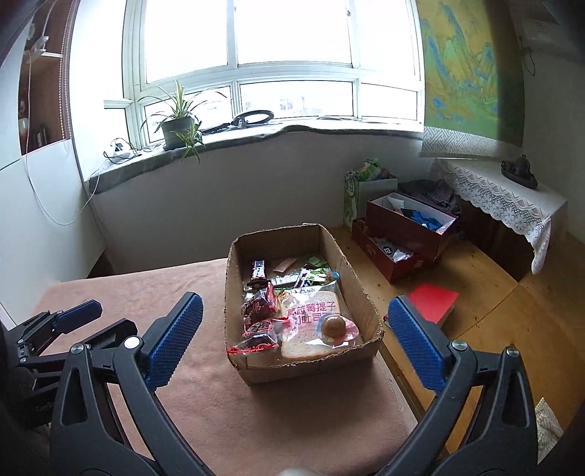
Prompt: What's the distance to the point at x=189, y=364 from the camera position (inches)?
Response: 9.7in

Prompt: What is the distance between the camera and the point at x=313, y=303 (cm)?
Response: 27.5cm

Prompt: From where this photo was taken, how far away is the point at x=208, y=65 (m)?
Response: 1.130m

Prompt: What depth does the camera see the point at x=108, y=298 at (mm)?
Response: 342mm

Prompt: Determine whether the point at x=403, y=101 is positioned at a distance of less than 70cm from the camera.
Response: No

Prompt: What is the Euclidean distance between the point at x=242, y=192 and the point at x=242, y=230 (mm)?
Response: 165mm

